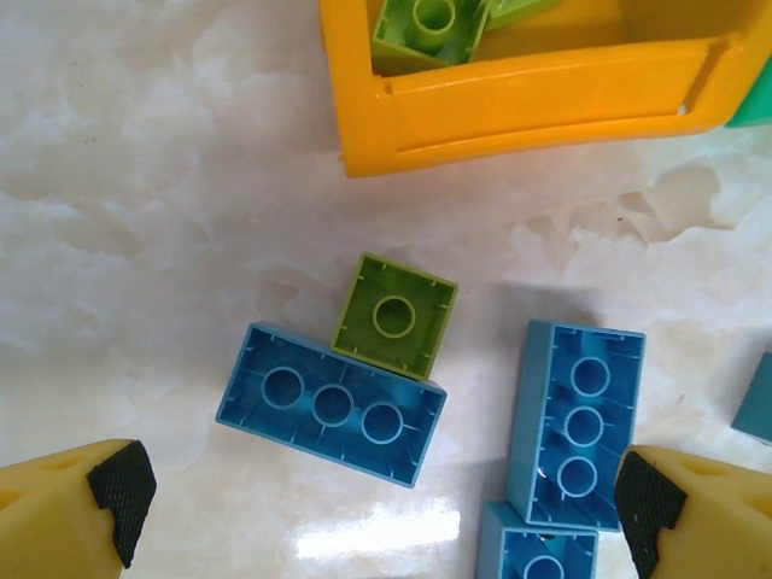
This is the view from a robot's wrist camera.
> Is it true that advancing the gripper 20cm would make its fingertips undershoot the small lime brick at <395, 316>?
No
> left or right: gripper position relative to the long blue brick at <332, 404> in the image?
Right
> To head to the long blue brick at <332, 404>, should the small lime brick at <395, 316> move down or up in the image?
Down
